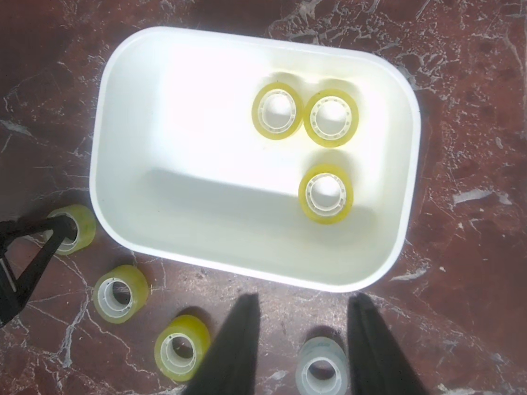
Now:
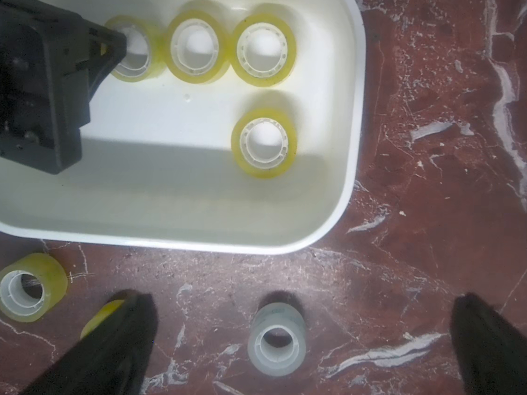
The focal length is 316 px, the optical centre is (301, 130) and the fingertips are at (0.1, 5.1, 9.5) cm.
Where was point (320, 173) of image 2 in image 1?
[372, 225]
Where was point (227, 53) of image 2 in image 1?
[301, 117]
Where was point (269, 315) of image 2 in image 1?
[316, 347]
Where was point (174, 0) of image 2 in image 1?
[262, 71]
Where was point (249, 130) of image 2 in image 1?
[314, 181]
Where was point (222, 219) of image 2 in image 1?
[288, 256]
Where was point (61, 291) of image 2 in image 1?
[142, 300]
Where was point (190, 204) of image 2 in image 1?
[258, 238]
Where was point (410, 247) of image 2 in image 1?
[448, 301]
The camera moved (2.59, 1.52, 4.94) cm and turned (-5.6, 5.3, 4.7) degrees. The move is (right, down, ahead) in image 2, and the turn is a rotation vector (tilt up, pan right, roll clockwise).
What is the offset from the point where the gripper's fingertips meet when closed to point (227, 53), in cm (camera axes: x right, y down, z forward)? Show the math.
In image 1: (301, 117)
Lens distortion: small
Without the rotation = (301, 117) rotated by (5.6, -5.3, -4.7) degrees = (269, 87)
Shift in x = 269 − 227 = 42 px
Pixels from centre = 269 − 301 = -32 px
Depth = (focal length × move right − pixels from centre × move ahead) / shift = (316 × 2.59 − (-32) × 4.94) / 42 = (818.44 − (-158.08)) / 42 = 976.52 / 42 = 23.3 cm
Right of the camera ≈ -5.5 cm
Down from the camera ≈ -5.3 cm
Offset = (right, down, depth) − fingertips = (-5.5, -5.3, 23.3) − (0.1, 5.1, 9.5) = (-5.6, -10.4, 13.8) cm
Between the fingers? no
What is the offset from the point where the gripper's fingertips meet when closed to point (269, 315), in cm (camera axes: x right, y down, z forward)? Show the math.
In image 1: (316, 347)
Lens distortion: small
Without the rotation = (316, 347) rotated by (5.6, -5.3, -4.7) degrees = (302, 303)
Shift in x = 302 − 269 = 33 px
Pixels from centre = 302 − 301 = 1 px
Depth = (focal length × move right − pixels from centre × move ahead) / shift = (316 × 2.59 − 1 × 4.94) / 33 = (818.44 − 4.94) / 33 = 813.5 / 33 = 24.7 cm
Right of the camera ≈ -2.5 cm
Down from the camera ≈ 13.6 cm
Offset = (right, down, depth) − fingertips = (-2.5, 13.6, 24.7) − (0.1, 5.1, 9.5) = (-2.6, 8.5, 15.2) cm
Between the fingers? no
